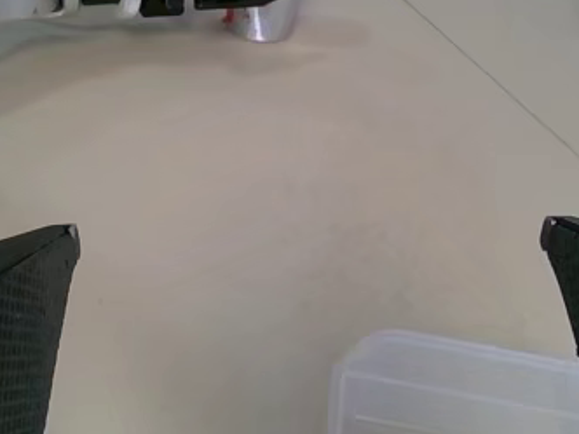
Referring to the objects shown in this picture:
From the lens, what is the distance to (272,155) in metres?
0.401

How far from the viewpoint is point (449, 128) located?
0.449m

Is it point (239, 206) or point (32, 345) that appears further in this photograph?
point (239, 206)

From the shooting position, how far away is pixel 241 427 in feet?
0.872

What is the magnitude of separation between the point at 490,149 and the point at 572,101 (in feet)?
0.347

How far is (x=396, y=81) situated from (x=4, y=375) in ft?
1.445

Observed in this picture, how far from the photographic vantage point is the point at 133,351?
285 millimetres

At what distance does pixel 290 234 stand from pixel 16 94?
191 mm

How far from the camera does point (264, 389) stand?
0.280 meters

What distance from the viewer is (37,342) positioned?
83 mm

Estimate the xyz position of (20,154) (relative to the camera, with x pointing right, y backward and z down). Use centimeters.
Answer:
(-14.7, -36.7, -3.4)

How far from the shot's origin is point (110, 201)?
1.152 feet

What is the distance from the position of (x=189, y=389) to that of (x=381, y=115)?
0.789ft

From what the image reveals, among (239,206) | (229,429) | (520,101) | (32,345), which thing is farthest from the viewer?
(520,101)

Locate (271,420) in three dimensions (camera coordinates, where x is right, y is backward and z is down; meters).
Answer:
(-0.008, -0.270, 0.078)

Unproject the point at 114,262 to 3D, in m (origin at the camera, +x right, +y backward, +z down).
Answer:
(-0.083, -0.322, 0.021)

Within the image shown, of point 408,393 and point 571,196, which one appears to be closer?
point 408,393

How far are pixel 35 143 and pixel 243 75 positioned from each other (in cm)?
15.0

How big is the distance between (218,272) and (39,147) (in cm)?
13.2

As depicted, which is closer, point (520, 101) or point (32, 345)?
point (32, 345)

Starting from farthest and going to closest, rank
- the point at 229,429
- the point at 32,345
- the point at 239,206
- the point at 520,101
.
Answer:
the point at 520,101, the point at 239,206, the point at 229,429, the point at 32,345

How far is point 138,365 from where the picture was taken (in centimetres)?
28.0

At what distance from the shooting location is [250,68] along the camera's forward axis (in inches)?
18.45
